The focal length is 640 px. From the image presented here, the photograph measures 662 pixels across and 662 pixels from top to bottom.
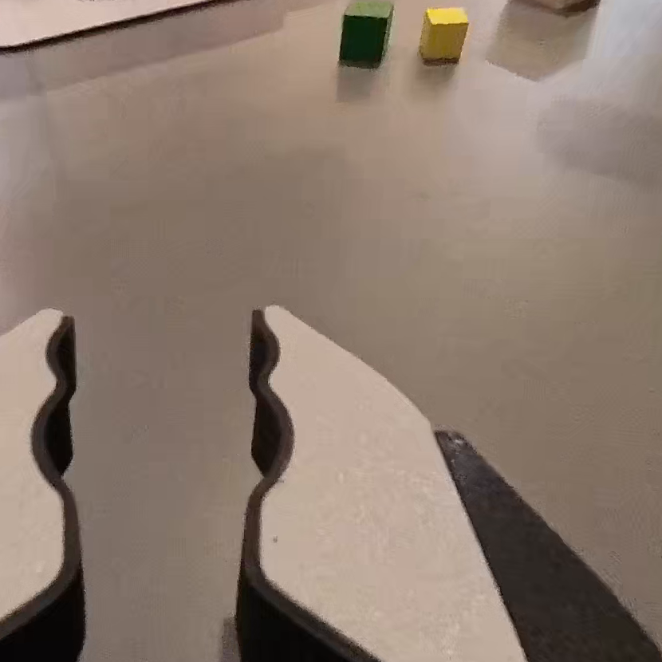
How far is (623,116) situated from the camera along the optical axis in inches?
14.69

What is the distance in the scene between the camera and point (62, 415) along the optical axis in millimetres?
93

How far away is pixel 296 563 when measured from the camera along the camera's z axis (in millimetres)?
73

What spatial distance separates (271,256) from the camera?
28.2 centimetres

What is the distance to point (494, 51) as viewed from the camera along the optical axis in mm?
417

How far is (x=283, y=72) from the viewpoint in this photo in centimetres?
39.6
